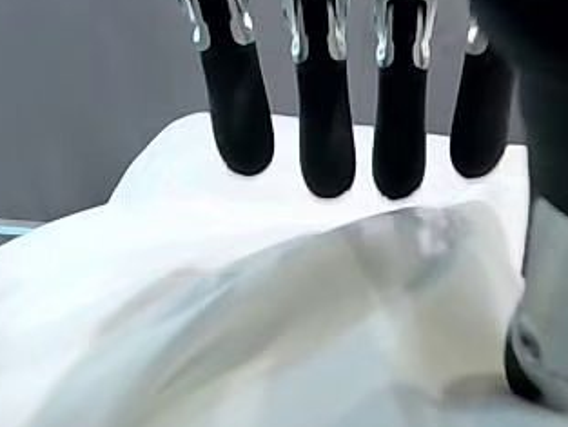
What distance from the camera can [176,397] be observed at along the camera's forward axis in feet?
0.28

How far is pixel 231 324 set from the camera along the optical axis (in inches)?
3.75

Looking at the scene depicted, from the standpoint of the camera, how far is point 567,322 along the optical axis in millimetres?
72

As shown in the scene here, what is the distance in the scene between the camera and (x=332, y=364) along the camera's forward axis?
0.290ft

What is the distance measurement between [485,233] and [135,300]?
0.264 feet

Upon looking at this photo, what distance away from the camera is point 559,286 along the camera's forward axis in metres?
0.07

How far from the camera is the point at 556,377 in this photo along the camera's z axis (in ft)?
0.26

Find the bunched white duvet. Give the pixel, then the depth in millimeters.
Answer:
[196,406], 84 millimeters

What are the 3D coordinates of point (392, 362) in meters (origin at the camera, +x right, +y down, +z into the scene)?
(0.017, 0.023, 0.088)

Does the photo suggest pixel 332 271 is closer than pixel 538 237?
No

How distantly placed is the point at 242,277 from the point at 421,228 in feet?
0.14

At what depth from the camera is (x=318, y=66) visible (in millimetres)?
142

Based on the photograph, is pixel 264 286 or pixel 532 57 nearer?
pixel 532 57

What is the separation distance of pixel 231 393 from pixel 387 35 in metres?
0.09

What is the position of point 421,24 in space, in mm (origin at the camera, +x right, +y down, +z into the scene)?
(34, -46, 127)

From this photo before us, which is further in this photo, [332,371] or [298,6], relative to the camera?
[298,6]

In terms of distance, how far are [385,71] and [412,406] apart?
8.4 centimetres

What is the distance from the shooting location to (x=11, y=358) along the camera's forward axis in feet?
0.33
